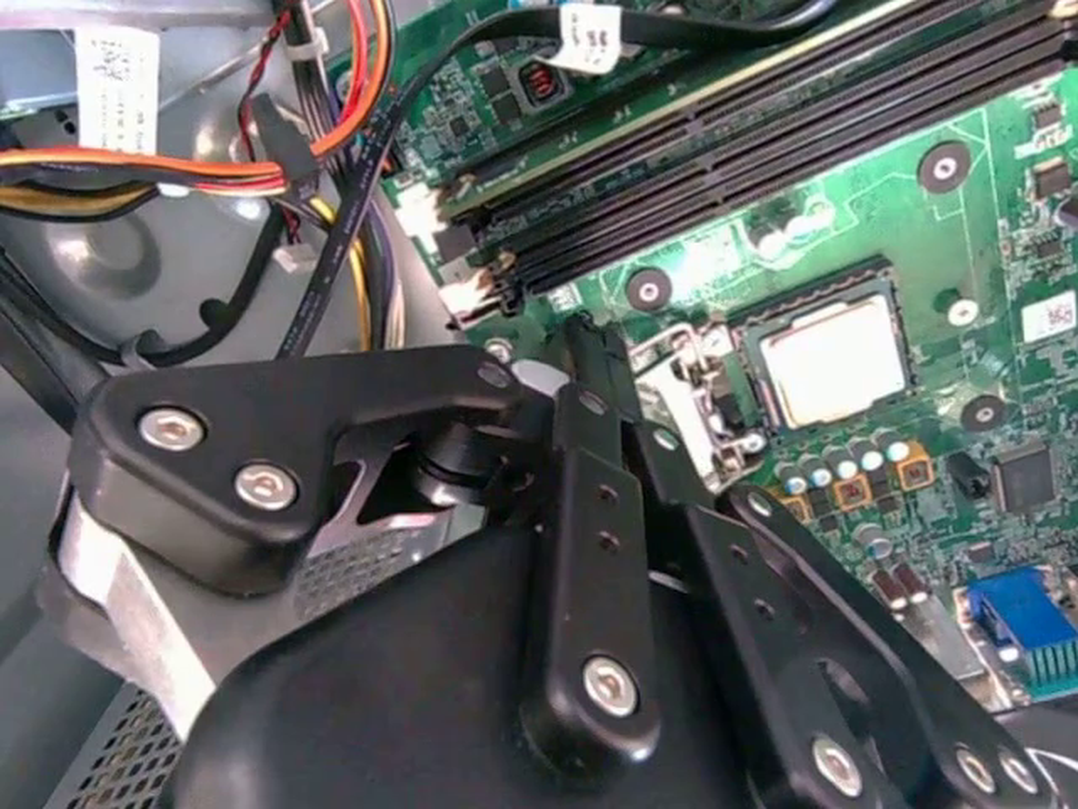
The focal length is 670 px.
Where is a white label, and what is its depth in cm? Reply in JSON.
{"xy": [118, 59], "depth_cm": 11.7}
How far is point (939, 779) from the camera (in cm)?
7.7
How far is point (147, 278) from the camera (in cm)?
18.8
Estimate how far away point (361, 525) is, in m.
0.103
